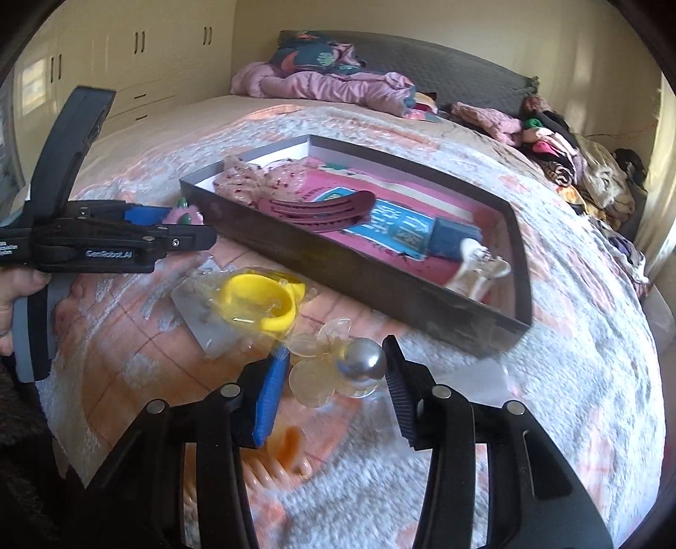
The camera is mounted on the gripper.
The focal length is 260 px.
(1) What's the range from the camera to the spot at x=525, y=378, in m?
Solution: Roughly 0.132 meters.
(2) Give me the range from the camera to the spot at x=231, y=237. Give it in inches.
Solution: About 7.9 inches from the camera.
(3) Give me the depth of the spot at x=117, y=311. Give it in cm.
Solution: The camera is 14.0 centimeters from the spot at x=117, y=311.
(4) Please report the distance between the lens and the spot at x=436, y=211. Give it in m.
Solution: Close to 0.285 meters.
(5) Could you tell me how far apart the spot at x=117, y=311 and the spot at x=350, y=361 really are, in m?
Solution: Approximately 0.172 meters.
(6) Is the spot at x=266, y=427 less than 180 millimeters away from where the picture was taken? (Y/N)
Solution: Y
